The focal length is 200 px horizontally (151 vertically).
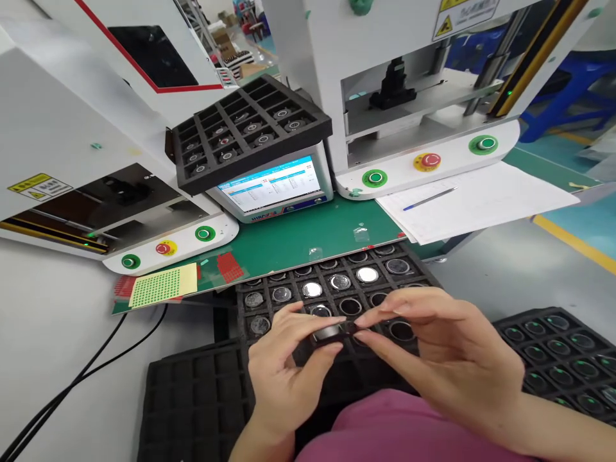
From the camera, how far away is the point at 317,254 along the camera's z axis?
50.0 cm

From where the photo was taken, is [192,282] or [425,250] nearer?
[192,282]

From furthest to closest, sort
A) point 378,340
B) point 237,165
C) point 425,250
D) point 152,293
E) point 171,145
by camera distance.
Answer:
point 425,250 > point 152,293 > point 171,145 > point 237,165 > point 378,340

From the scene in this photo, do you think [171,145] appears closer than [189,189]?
No

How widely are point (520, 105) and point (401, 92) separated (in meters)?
0.228

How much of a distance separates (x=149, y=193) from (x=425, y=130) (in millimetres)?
763

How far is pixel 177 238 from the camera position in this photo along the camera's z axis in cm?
53.7

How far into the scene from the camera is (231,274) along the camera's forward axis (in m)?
0.511

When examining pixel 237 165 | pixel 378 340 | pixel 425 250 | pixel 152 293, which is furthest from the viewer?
pixel 425 250

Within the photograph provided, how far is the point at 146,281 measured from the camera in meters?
0.551

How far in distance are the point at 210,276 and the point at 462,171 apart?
715 mm

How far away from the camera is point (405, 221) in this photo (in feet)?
1.685

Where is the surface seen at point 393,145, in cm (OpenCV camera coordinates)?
(20.4, -28.3, 54.6)

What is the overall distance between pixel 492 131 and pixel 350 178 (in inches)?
12.61

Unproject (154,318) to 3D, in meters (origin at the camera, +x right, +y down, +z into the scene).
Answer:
(-0.550, 0.411, 0.657)

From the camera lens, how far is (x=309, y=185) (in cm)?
50.4

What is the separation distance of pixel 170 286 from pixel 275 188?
0.460m

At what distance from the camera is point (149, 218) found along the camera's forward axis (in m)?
0.580

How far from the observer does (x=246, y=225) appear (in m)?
0.608

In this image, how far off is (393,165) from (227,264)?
53.8 centimetres

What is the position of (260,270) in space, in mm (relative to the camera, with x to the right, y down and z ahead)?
(-124, 134, 505)

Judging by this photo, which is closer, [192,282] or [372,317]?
[372,317]

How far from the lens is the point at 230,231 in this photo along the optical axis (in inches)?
21.76
